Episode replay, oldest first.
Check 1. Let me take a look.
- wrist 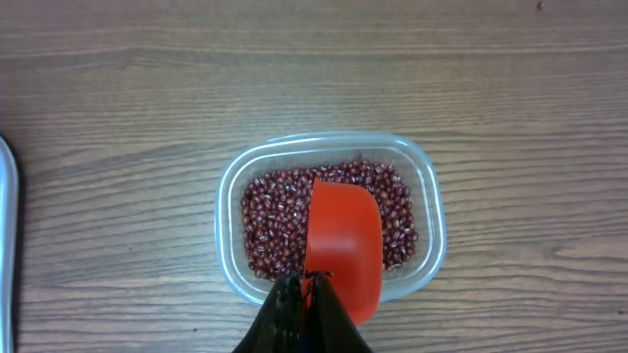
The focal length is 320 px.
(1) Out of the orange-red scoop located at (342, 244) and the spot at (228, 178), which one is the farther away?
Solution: The spot at (228, 178) lies farther out.
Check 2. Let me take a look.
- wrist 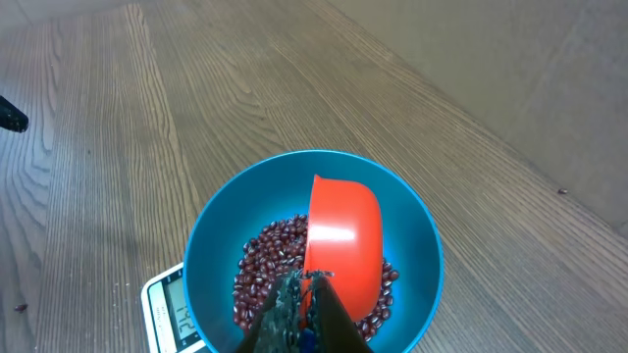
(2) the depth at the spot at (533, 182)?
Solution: About 35.8 centimeters.
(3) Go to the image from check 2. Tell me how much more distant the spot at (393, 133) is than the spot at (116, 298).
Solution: I'd say 12.4 centimeters.
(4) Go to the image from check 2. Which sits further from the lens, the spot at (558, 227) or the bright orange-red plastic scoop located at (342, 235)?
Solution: The spot at (558, 227) is the farther one.
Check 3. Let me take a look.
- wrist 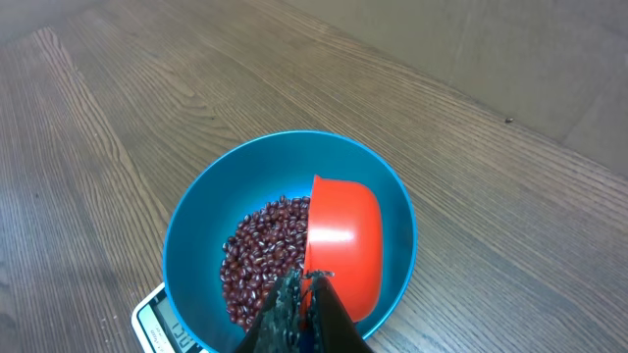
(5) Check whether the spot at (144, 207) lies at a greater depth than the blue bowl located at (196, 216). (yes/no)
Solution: Yes.
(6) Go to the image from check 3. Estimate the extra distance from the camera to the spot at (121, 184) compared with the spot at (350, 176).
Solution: 12.3 centimeters behind.
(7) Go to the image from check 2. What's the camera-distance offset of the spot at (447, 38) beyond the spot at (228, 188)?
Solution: The spot at (447, 38) is farther by 18.3 centimeters.
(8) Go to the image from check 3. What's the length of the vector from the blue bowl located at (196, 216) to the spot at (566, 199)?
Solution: Straight line: 33.9 centimeters.
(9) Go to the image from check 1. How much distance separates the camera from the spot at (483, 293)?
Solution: 28.5 centimeters from the camera.
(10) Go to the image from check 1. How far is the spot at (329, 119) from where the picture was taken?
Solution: Approximately 30.6 centimeters.
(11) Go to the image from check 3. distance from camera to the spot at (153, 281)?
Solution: Its depth is about 30.8 centimeters.
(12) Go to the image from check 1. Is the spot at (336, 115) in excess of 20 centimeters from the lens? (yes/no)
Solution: Yes.
